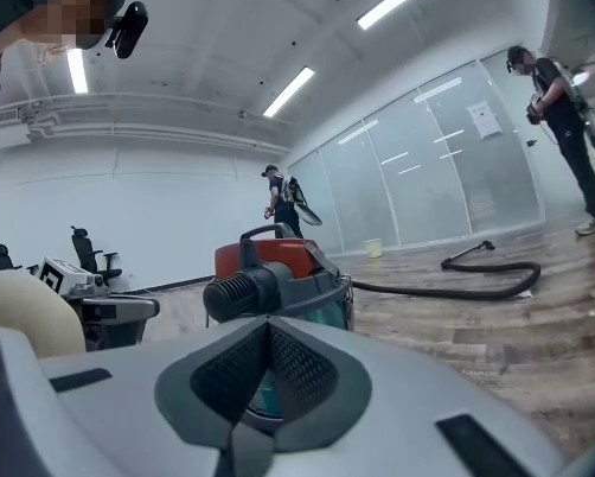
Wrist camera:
**Question:** If you stretched a string from pixel <320, 123> straight to pixel <208, 160>, how long would it be?
**Answer:** Approximately 2.64 meters

**Question:** If you stretched a string from pixel <110, 258> straight to pixel <198, 250>, how long would it be?
**Answer:** Approximately 1.57 meters

**Question:** If you stretched a string from pixel <133, 151> straight to pixel <301, 145>, how long would it be?
**Answer:** Approximately 3.73 meters

**Question:** Report the depth value at pixel <110, 258>.
**Answer:** Approximately 1.97 meters

**Question:** Tell me the distance from the viewpoint to pixel <301, 145>.
**Answer:** Approximately 4.12 meters

